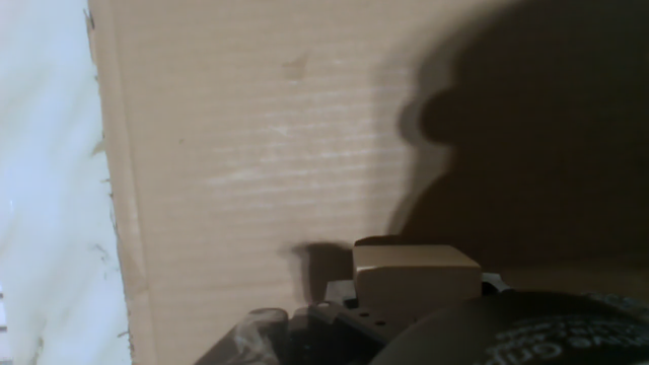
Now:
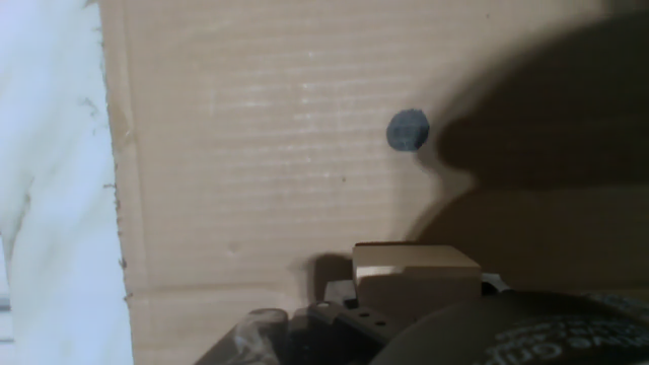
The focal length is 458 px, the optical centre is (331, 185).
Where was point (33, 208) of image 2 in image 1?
out of view
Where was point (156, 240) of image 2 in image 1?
out of view
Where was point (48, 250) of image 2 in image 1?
out of view
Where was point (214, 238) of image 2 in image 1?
out of view
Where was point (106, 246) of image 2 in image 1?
out of view
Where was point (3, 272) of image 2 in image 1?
out of view
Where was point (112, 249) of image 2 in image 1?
out of view
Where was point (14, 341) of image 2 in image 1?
out of view
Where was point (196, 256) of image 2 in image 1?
out of view
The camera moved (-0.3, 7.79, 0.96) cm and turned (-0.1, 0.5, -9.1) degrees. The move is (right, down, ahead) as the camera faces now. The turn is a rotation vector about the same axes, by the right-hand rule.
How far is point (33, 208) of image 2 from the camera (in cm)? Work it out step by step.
Same point in image 1: out of view, so can't triangulate
Estimated depth ≈ 25.6 cm
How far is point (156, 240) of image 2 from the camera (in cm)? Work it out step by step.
Same point in image 1: out of view, so can't triangulate
Estimated depth ≈ 25.1 cm
